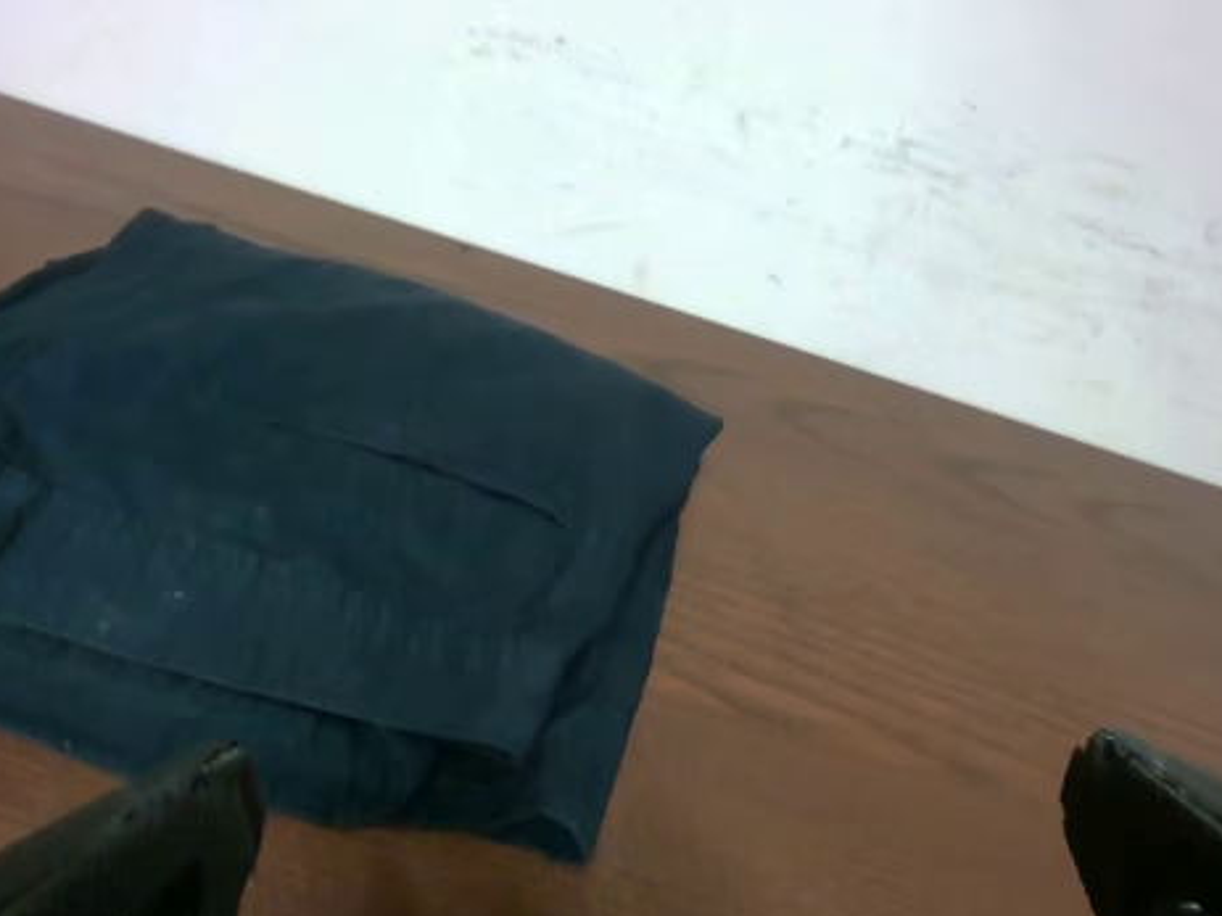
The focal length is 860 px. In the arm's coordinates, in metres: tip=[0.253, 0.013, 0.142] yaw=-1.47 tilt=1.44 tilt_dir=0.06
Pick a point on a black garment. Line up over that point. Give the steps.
Black garment: at (252, 502)
Spot straight below the gripper: below the image
Error right in the image ≈ -0.102 m
Error up in the image ≈ 0.160 m
Image right, in the arm's axes = (cos(yaw), sin(yaw)) = (cos(-1.47), sin(-1.47)) = (0.101, -0.995)
Image up, in the arm's axes = (-sin(yaw), cos(yaw)) = (0.995, 0.101)
Move = error right · image right + error up · image up = -0.102 · (0.101, -0.995) + 0.160 · (0.995, 0.101) = (0.149, 0.118) m
New position = tip + move = (0.253, 0.013) + (0.149, 0.118) = (0.402, 0.131) m
Distance to move = √(0.149² + 0.118²) = 0.190 m
Lined up before the move (within 0.02 m)? 0.190 ≥ 0.02, so no
